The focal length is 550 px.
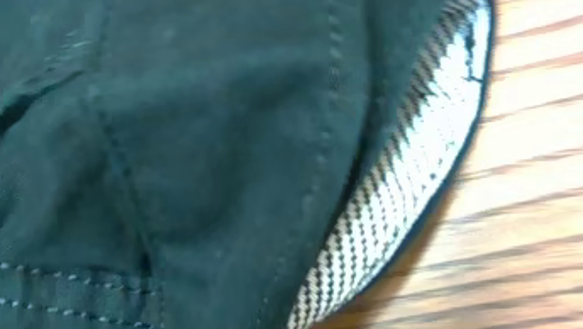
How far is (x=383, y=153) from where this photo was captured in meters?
0.130

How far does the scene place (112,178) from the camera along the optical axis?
5.52 inches

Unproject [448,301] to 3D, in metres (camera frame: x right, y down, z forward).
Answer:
(0.035, 0.031, 0.130)

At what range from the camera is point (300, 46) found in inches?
5.67

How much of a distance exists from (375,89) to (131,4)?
0.242ft

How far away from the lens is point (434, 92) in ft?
0.441

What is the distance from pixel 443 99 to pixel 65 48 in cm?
10.3

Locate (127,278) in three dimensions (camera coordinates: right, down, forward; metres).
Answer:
(-0.041, 0.029, 0.133)

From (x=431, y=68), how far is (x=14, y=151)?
11.1 centimetres

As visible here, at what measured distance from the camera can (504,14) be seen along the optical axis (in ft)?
0.481

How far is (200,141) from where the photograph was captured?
0.462ft

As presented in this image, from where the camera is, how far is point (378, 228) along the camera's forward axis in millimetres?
128

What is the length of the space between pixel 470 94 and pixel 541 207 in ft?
0.100

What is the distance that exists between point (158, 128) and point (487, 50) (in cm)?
8.3

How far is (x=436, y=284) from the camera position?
131mm

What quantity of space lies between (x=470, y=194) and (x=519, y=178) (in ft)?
0.037

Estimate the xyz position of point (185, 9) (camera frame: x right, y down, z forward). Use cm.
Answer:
(-3.0, -4.3, 15.3)

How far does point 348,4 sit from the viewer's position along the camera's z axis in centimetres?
14.7
